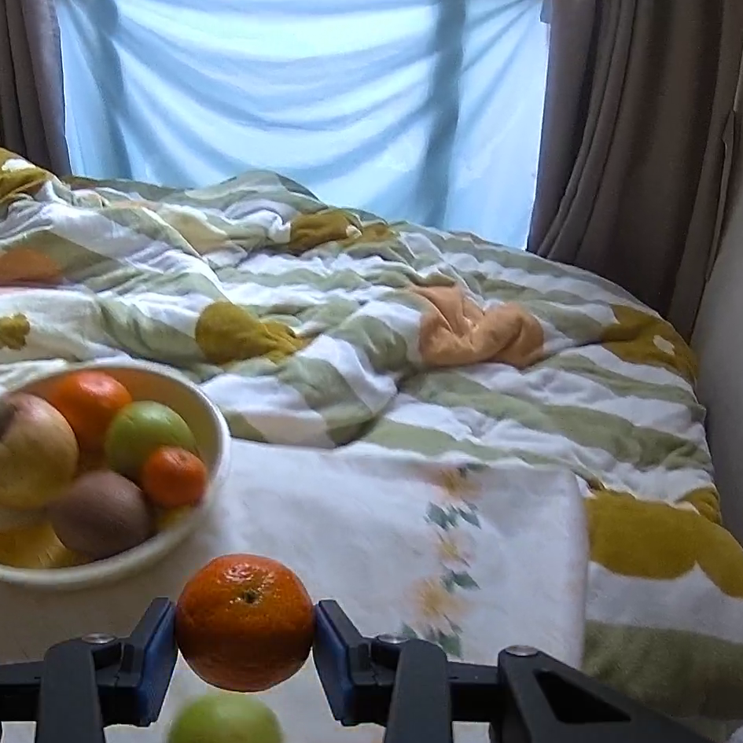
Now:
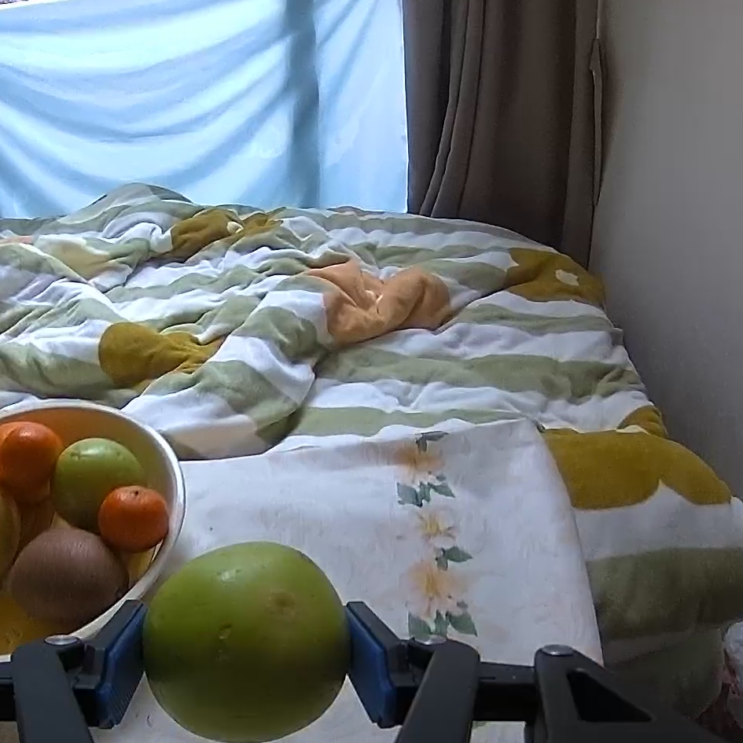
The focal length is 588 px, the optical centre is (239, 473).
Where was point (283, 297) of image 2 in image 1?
[381, 308]
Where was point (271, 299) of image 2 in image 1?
[370, 307]
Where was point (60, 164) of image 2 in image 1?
[196, 139]
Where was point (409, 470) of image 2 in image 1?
[444, 493]
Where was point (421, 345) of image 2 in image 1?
[505, 382]
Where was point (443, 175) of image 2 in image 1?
[565, 220]
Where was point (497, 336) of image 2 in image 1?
[580, 388]
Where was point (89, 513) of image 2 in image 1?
[135, 465]
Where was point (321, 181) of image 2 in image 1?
[448, 203]
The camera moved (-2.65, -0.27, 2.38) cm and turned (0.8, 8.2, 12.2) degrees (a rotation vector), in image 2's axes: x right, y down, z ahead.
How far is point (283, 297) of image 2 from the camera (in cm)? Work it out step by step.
Same point in image 1: (381, 308)
Lens distortion: too large to triangulate
Estimated depth ≈ 77.0 cm
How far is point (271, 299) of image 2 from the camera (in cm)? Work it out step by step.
Same point in image 1: (370, 307)
Lens distortion: too large to triangulate
Estimated depth ≈ 76.8 cm
